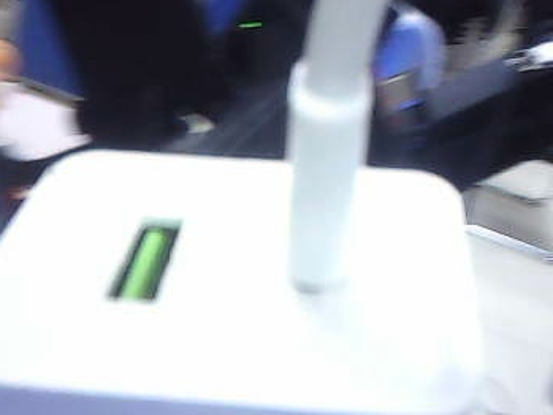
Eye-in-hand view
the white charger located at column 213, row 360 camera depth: 58 mm
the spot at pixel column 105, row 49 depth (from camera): 241 mm
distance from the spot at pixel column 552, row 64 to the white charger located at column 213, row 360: 351 mm
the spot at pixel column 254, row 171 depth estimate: 76 mm
